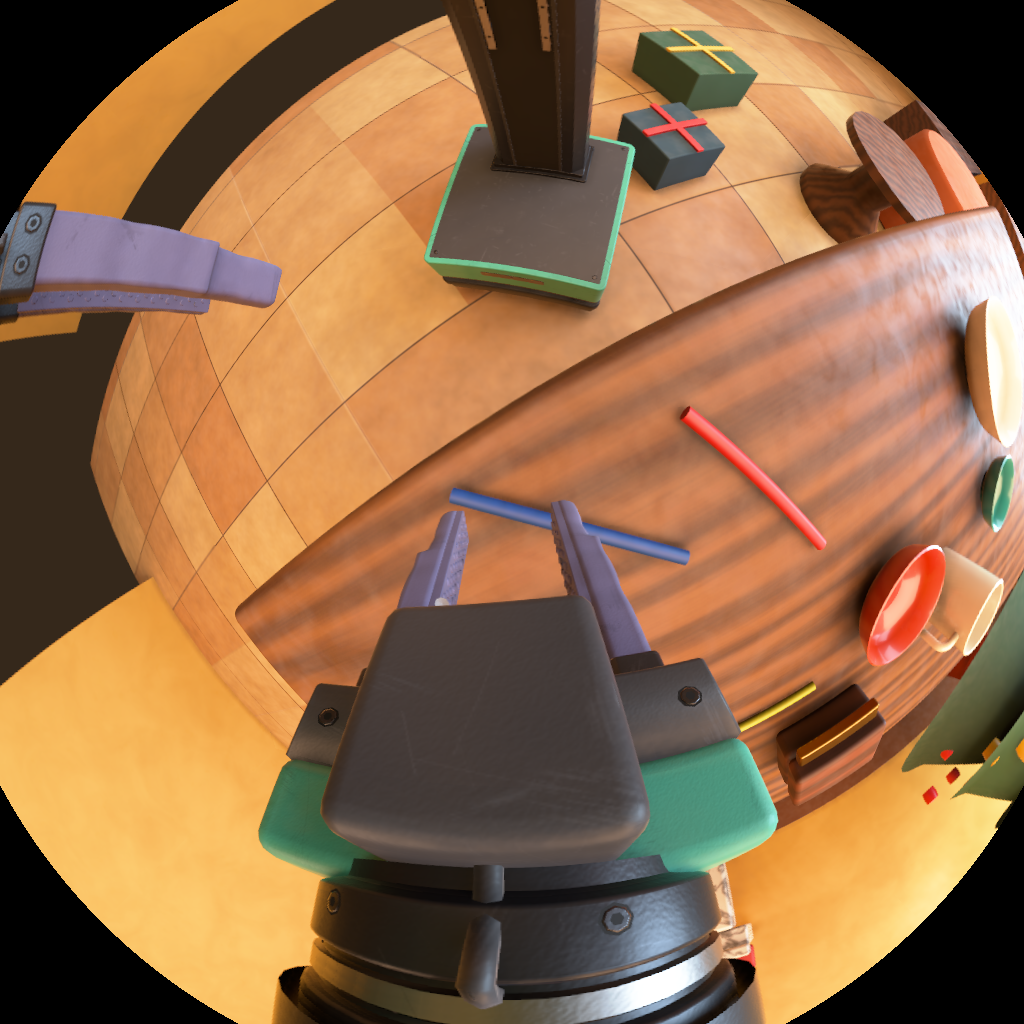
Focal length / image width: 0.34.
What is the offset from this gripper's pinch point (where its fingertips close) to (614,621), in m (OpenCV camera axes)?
(0.028, 0.024, -0.083)

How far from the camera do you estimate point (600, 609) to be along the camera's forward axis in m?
0.091

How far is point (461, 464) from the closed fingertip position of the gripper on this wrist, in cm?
9.2

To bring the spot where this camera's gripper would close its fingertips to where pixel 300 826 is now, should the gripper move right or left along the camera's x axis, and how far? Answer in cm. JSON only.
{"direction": "left", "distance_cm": 3.1}

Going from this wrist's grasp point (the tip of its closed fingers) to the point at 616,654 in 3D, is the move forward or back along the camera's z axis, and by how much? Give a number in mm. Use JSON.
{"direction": "back", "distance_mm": 94}

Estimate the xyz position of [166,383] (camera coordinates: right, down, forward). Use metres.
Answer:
(-1.695, -0.630, 1.029)

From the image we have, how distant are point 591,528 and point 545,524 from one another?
3.2cm

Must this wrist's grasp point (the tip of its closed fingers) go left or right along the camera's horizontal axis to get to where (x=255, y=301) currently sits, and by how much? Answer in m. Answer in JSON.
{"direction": "left", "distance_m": 0.094}

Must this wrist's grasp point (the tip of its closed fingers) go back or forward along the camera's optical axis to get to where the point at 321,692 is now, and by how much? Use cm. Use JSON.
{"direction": "back", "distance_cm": 11.0}

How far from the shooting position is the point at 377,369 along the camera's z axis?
3.046 feet

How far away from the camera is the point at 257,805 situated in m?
1.304

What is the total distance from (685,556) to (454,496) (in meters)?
0.173

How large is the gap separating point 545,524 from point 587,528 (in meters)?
0.029

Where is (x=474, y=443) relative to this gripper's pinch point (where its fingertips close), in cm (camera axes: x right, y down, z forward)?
(-2.5, -5.2, 7.2)

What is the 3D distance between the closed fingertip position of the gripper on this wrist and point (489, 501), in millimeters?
75

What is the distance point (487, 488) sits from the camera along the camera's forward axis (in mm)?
248

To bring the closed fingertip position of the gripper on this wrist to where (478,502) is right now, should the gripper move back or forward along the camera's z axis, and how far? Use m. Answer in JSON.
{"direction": "forward", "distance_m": 0.072}

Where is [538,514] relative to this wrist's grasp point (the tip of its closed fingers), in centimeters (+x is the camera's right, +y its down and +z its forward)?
(2.0, -0.3, 7.1)

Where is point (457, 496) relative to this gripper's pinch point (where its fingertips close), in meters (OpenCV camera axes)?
(-0.036, -0.015, 0.072)

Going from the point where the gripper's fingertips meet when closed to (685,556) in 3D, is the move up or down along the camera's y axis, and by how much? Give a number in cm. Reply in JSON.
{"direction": "down", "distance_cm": 2.8}
